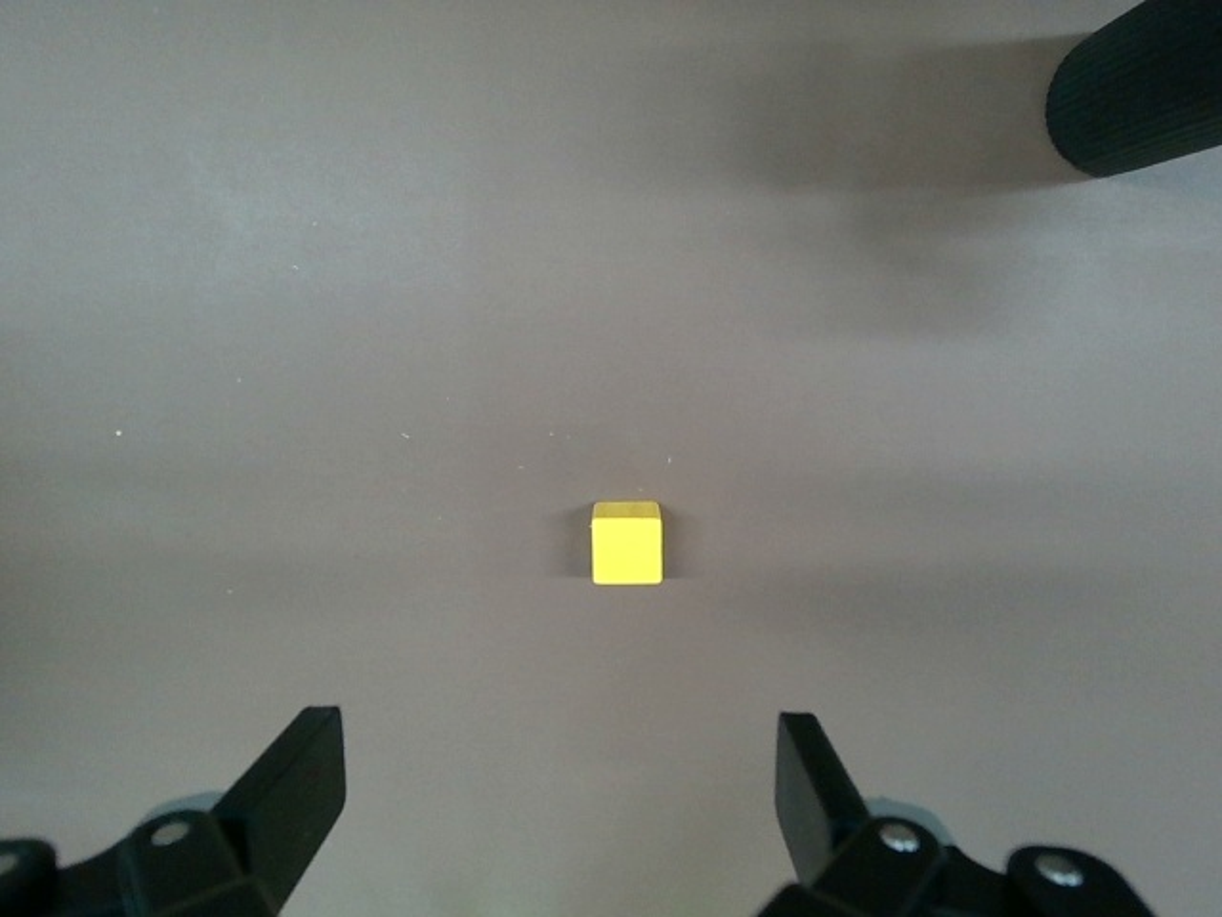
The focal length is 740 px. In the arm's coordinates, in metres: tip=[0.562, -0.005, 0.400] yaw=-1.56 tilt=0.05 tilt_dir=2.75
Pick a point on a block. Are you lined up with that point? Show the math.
Block: at (627, 547)
Going straight down, the gripper lands at: (607, 452)
Offset right in the picture ≈ 0.014 m
Offset up in the picture ≈ -0.060 m
Picture right, in the arm's axes = (cos(yaw), sin(yaw)) = (cos(-1.56), sin(-1.56)) = (0.011, -1.000)
Picture up, in the arm's axes = (-sin(yaw), cos(yaw)) = (1.000, 0.011)
Move = offset right · picture right + offset up · picture up = 0.014 · (0.011, -1.000) + (-0.060) · (1.000, 0.011) = (-0.060, -0.015) m
Goal = tip + move = (0.562, -0.005) + (-0.060, -0.015) = (0.502, -0.020) m
Distance to move = √((-0.060)² + (-0.015)²) = 0.062 m
Lined up (within 0.02 m)? 0.062 ≥ 0.02, so no
